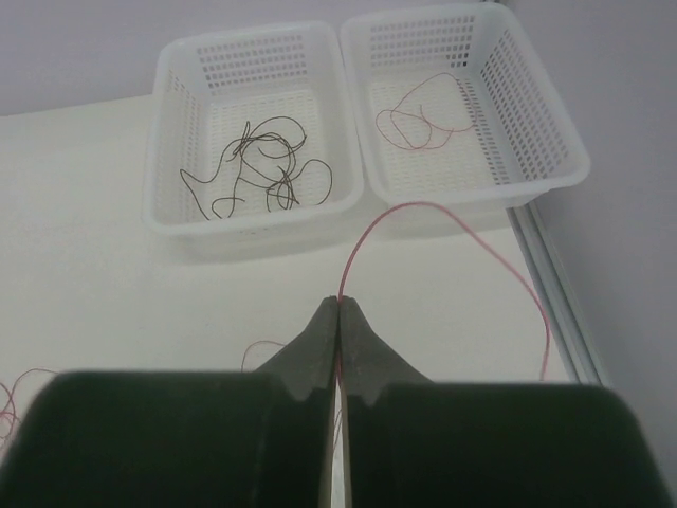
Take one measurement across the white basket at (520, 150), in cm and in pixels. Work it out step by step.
True size ≈ 27.0 cm
Edge pixels: (358, 126), (553, 89)
Size in pixels = √((553 - 358)² + (126 - 89)²) = 198 px
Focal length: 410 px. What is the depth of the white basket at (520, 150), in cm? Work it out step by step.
Depth = focal length × true size / size in pixels = 410 × 27.0 / 198 = 55.9 cm
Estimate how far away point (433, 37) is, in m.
0.665
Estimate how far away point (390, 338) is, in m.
0.508
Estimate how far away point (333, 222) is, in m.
0.577
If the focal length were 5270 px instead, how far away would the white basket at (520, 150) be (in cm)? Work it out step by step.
Depth = focal length × true size / size in pixels = 5270 × 27.0 / 198 = 718.6 cm
